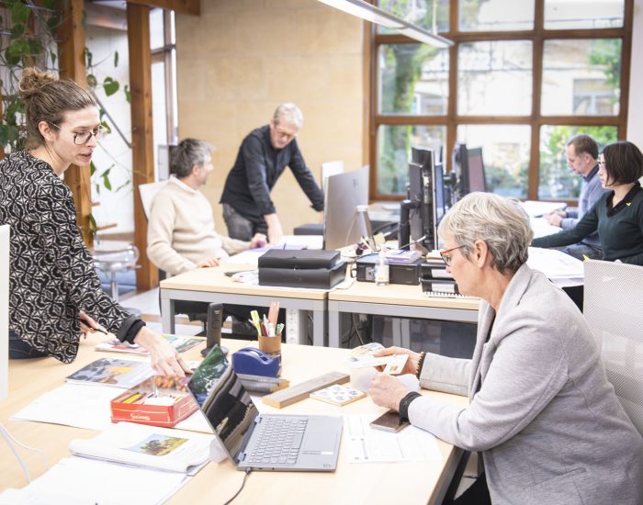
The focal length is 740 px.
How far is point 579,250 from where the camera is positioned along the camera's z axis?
4711 millimetres

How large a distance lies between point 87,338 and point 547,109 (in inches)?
193

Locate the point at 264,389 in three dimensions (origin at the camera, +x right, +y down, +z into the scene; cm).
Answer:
(-16, 37, 201)

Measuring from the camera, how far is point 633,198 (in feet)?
13.3

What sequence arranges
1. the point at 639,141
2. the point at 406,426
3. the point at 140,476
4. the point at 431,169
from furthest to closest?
the point at 639,141
the point at 431,169
the point at 406,426
the point at 140,476

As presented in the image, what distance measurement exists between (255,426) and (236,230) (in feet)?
10.5

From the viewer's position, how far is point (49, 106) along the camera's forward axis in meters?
2.16

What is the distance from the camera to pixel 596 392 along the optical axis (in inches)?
64.1

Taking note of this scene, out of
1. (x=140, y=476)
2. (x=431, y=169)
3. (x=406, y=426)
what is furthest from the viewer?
(x=431, y=169)

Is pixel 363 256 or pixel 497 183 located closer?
pixel 363 256

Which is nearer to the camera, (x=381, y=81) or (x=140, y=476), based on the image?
(x=140, y=476)

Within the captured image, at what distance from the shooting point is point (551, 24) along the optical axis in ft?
20.1

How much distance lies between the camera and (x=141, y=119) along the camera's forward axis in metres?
5.98

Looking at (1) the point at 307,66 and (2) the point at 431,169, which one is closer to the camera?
(2) the point at 431,169

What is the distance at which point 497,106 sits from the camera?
6.41 m

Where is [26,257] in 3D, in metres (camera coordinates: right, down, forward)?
(-0.84, 0.01, 2.10)

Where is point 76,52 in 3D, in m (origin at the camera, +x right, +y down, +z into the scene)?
(-1.67, -1.37, 5.04)

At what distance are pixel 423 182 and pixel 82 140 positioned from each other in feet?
5.98

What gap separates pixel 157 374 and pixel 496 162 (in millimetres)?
5079

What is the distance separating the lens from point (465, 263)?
180cm

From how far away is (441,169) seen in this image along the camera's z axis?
12.8ft

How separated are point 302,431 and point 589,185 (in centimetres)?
396

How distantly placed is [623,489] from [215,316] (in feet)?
3.95
